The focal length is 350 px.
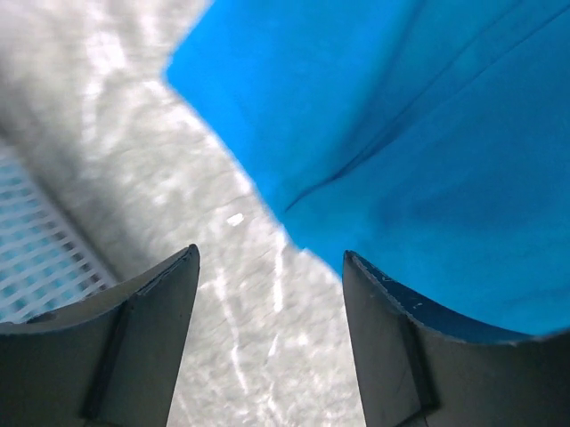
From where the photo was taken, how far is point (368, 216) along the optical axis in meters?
0.168

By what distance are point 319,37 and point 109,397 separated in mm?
144

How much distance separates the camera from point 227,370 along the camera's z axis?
282 millimetres

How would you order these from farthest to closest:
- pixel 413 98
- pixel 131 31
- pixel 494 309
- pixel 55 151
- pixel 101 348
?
pixel 55 151 > pixel 131 31 > pixel 494 309 > pixel 413 98 > pixel 101 348

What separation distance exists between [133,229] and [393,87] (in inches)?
8.11

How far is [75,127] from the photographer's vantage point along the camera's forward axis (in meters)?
0.240

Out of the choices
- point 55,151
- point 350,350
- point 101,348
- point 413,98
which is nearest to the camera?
point 101,348

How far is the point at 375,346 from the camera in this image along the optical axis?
0.313 ft

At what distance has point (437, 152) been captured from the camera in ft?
0.470

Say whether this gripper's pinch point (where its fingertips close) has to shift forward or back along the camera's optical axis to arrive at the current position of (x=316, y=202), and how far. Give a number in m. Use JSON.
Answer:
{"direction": "forward", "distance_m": 0.024}

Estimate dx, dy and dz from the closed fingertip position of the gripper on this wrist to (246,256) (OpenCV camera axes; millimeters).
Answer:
(-18, 8, 71)

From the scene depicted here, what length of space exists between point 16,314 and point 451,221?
25.0 cm

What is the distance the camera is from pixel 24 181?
0.879ft

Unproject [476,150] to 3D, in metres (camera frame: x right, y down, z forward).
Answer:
(0.076, -0.026, 0.137)

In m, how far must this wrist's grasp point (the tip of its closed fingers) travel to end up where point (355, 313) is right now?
0.044

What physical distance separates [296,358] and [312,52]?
19.2cm

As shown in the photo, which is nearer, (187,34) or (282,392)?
(187,34)

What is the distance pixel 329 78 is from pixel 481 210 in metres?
0.086

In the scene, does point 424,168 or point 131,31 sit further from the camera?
point 131,31

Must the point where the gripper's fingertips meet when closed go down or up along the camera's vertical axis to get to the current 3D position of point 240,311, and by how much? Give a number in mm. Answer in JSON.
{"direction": "down", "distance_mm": 50}

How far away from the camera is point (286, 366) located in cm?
24.9

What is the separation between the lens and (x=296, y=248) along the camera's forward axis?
201 millimetres

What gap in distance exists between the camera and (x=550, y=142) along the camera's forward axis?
0.126 metres

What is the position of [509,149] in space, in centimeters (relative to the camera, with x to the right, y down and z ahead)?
(8.6, -2.5, 13.2)

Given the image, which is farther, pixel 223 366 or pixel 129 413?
pixel 223 366

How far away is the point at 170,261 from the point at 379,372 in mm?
78

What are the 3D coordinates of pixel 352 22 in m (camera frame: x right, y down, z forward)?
(0.027, -0.077, 0.137)
